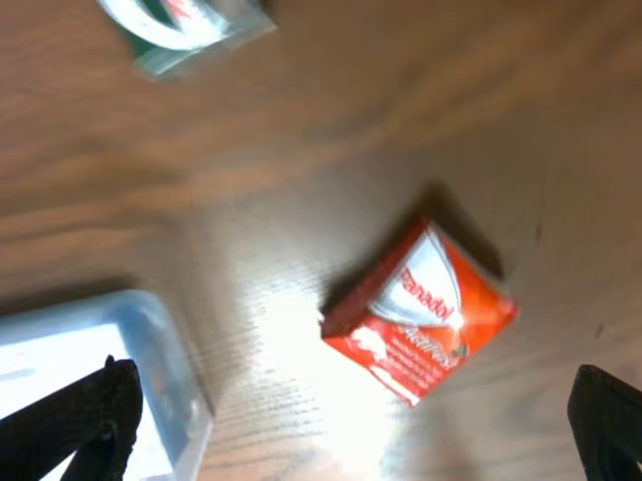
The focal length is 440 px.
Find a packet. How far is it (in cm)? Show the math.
Pixel: (421, 313)
Opposite edges: (367, 369), (473, 263)
Size in the image = sqrt((473 - 367)**2 + (369 - 263)**2) = 150 px
True size ~ 7.8 cm
Distance from the camera = focal length * true size / size in the image = 440 * 7.8 / 150 = 22.9 cm
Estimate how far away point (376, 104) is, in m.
0.225
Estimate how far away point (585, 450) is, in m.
0.090
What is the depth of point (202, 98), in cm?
22.2
